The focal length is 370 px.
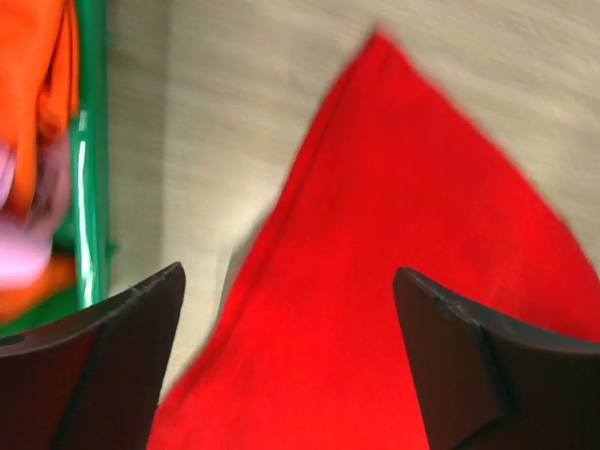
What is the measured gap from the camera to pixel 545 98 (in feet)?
0.871

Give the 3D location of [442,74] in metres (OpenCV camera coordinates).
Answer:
(0.097, -0.104, 0.250)

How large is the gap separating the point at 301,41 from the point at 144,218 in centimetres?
15.7

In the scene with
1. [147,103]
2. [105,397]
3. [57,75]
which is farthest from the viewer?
[147,103]

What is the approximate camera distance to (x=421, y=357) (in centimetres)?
11.9

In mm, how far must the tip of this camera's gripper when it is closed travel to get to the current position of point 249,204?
122

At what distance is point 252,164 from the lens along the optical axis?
0.828 ft

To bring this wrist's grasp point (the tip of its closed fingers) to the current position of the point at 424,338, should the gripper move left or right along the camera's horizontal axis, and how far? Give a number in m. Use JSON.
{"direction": "right", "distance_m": 0.042}

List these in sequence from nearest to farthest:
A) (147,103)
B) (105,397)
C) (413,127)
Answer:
(105,397)
(147,103)
(413,127)

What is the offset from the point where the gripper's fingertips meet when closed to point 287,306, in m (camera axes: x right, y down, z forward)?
(-0.007, 0.044, 0.140)

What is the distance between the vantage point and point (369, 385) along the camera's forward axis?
328 mm

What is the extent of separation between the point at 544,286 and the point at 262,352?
0.250 m

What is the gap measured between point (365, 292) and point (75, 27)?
0.246m

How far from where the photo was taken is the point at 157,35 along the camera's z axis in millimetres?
219

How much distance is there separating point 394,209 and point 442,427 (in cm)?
18.8

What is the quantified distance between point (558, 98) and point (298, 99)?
192 millimetres

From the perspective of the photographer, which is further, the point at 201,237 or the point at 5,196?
the point at 201,237

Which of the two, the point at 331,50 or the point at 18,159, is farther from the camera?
the point at 331,50

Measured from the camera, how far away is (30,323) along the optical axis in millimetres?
227

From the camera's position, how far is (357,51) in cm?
23.8

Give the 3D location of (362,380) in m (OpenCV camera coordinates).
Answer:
(0.054, 0.135, 0.324)

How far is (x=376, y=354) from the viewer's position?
0.316 meters

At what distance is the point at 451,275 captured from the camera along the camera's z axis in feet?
0.988

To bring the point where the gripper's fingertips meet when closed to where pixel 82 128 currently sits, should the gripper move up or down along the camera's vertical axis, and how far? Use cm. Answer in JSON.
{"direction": "up", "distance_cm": 6.5}

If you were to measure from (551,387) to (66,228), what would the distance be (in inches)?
9.60

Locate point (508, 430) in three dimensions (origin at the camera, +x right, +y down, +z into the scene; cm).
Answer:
(4.2, 4.2, 7.4)

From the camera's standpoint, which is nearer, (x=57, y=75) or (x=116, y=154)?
(x=57, y=75)
